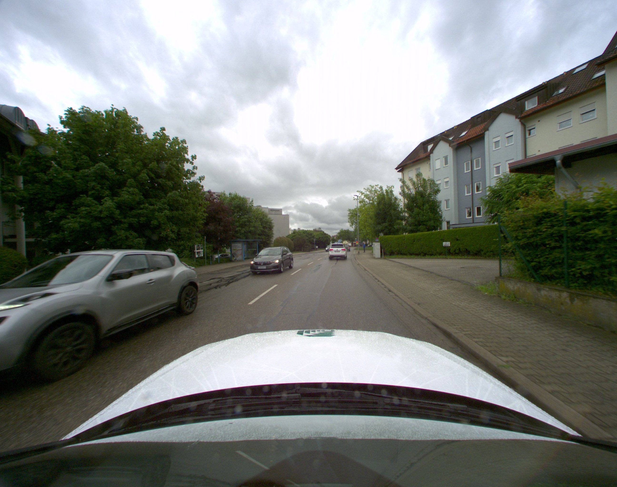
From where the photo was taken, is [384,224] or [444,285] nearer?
[444,285]

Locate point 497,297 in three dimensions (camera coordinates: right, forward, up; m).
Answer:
(4.46, 5.59, -1.31)

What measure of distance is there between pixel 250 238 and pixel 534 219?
26.3 metres

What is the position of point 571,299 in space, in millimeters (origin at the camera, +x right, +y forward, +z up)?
(4429, 3948, -967)

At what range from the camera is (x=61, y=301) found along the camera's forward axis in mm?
2981

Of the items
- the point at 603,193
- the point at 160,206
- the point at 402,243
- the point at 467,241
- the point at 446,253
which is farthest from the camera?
the point at 402,243

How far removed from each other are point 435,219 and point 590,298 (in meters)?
24.2

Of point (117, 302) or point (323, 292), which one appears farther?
point (323, 292)

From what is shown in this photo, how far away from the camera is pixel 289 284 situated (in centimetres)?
889

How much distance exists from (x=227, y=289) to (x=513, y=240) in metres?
8.72

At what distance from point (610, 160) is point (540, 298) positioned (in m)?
5.66

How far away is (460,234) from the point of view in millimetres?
16121

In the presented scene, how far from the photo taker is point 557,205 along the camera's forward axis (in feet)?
15.1

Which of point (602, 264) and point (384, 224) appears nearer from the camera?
point (602, 264)

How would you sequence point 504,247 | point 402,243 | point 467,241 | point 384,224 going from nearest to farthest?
point 504,247
point 467,241
point 402,243
point 384,224

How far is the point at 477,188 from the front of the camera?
27.3m

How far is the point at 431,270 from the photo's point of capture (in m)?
11.1

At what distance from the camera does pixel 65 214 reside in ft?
31.5

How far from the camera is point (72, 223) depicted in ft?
30.3

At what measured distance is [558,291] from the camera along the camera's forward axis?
4181 millimetres

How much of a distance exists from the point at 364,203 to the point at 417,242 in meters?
46.2

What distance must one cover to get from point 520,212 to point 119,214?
14303 mm

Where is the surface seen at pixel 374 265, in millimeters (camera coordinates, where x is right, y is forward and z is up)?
(4130, 15490, -1570)
